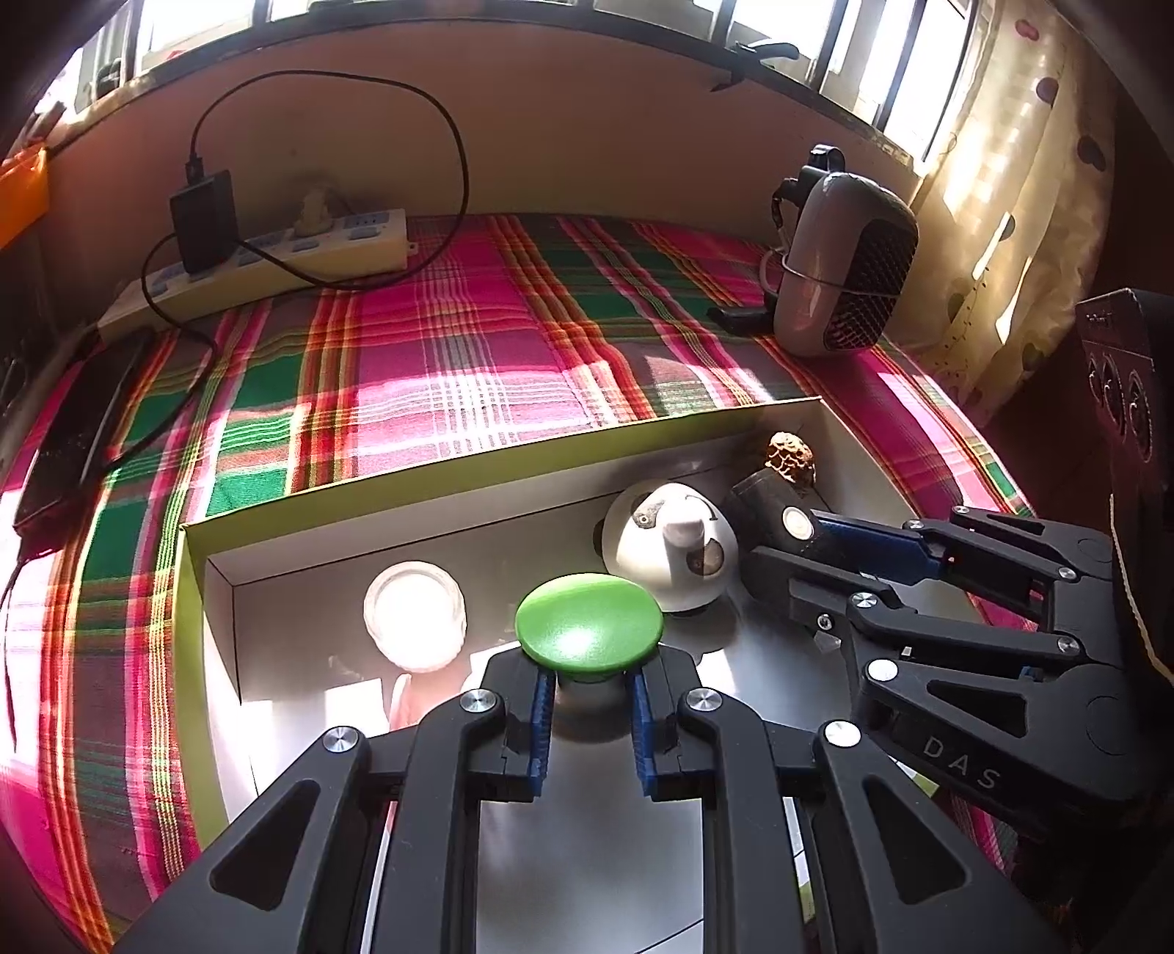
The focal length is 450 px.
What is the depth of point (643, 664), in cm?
9.0
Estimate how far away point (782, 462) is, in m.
0.162
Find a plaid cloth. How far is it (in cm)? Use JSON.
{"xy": [544, 326], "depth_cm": 23.6}
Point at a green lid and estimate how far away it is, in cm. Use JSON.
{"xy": [585, 624], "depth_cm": 9.6}
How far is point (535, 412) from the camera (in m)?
0.190
